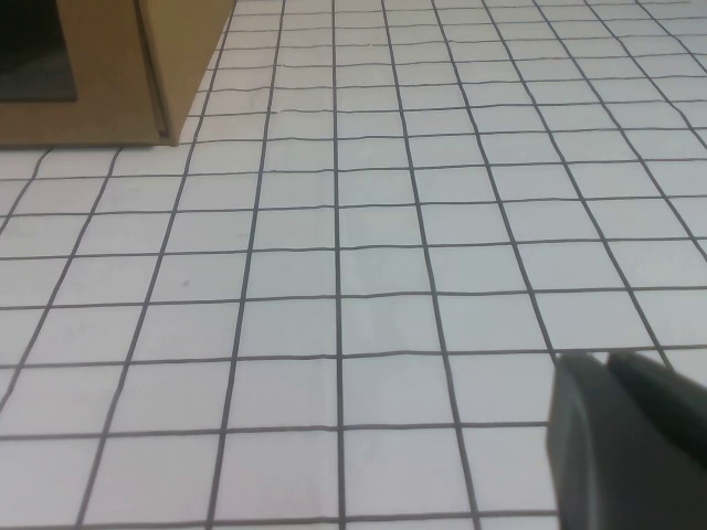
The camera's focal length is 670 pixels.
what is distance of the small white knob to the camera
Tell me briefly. I can't tell, because I don't see any small white knob.
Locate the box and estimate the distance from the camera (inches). (111,65), 16.1 inches
